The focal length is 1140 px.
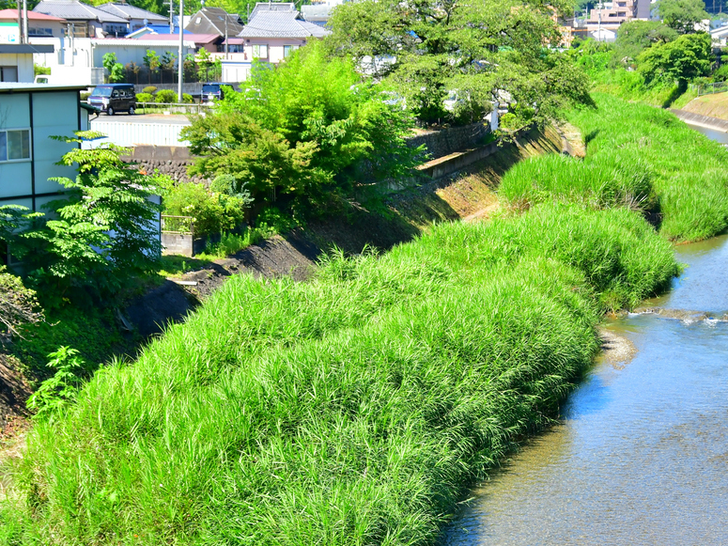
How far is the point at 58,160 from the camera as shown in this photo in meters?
21.2

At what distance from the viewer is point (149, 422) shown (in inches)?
610

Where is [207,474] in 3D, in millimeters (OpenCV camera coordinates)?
(-1982, 2553, 14488)

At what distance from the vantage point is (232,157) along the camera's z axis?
26405mm

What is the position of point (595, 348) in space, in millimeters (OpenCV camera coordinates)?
(5169, 1680, 25154)

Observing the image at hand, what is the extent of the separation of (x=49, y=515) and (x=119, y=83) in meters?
40.0

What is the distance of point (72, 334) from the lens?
19.3 meters

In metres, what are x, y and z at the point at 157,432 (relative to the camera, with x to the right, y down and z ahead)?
(-2.77, 2.15, 15.38)

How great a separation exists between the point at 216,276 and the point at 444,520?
9.40 m

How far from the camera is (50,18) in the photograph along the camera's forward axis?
71.2 m

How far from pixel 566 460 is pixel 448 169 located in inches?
895

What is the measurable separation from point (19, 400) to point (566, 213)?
1839 centimetres

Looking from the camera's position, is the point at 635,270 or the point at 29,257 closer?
the point at 29,257

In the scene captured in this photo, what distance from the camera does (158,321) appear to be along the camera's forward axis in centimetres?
2137

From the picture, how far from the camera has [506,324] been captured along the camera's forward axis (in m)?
21.4

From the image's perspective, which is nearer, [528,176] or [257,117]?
[257,117]

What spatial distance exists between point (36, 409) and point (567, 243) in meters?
15.7

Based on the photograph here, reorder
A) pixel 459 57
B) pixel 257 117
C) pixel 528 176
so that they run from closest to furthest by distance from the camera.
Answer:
pixel 257 117
pixel 528 176
pixel 459 57

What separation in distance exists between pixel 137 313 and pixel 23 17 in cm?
3040

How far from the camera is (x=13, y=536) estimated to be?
570 inches

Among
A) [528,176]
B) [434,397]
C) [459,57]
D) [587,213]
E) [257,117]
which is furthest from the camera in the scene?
[459,57]

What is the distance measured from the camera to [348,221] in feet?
101

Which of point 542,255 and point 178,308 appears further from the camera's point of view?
point 542,255
